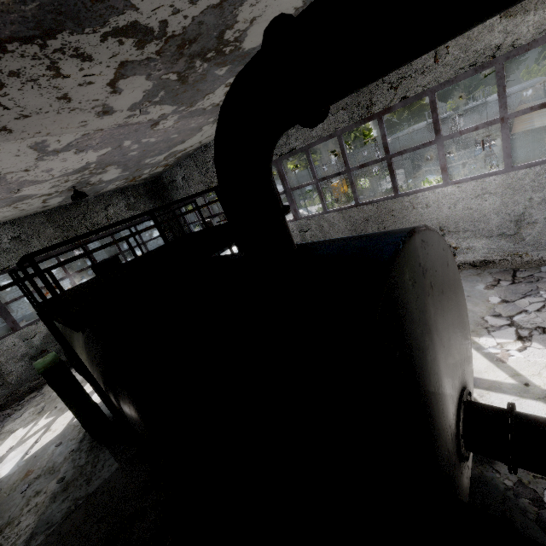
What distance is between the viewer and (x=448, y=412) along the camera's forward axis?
9.57ft

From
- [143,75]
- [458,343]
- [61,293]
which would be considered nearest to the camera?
[458,343]

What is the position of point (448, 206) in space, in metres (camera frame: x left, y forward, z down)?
(-4.95, 7.71, -1.89)

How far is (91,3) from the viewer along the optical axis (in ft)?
9.72

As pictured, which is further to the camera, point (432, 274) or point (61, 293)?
point (61, 293)

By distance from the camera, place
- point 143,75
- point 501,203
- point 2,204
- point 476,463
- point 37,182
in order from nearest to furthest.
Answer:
point 476,463 → point 143,75 → point 501,203 → point 37,182 → point 2,204

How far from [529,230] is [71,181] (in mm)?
13906

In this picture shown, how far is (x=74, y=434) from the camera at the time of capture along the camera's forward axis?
7934 millimetres

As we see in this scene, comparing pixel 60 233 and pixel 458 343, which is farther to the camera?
pixel 60 233

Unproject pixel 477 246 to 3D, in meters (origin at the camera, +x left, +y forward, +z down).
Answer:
(-5.80, 7.75, -0.76)

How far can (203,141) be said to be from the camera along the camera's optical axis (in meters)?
11.5

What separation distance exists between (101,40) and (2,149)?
3.62 meters

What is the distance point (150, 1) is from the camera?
10.6ft

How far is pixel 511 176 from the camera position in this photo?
261 inches

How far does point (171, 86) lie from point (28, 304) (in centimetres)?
3494

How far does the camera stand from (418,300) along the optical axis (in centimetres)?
237

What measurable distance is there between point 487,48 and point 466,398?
7.21 meters

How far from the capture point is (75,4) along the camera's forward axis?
2.89 metres

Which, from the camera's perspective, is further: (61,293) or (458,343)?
(61,293)

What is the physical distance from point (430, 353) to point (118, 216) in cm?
1602

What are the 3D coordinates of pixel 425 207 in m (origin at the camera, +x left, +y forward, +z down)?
(-4.51, 8.09, -1.93)

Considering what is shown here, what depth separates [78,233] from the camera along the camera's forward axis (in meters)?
13.4

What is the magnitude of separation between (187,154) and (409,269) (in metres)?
13.1
